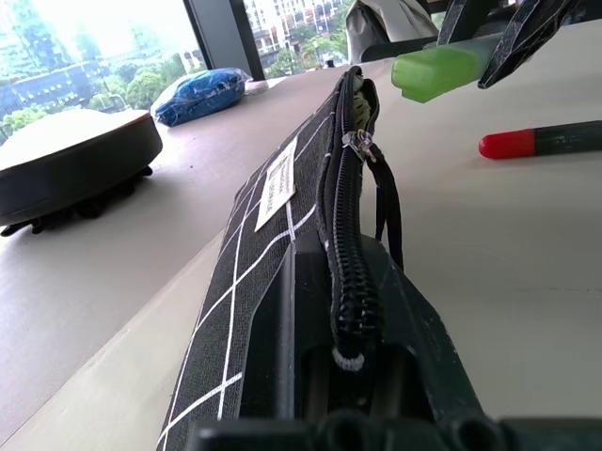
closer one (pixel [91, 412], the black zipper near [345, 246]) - The black zipper near [345, 246].
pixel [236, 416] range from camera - 2.4 in.
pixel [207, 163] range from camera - 16.4 in.
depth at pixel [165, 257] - 10.5 in.
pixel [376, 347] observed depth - 2.4 in.
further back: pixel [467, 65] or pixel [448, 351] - Pixel [467, 65].
